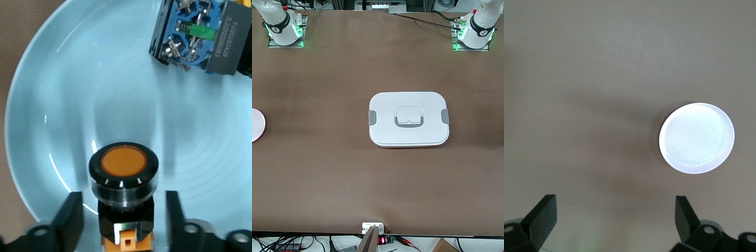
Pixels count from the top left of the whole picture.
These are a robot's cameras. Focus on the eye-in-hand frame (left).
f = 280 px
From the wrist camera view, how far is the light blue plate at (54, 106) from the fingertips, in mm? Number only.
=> 71
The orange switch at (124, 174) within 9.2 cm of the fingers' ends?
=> yes
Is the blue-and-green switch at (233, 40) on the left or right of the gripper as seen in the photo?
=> right
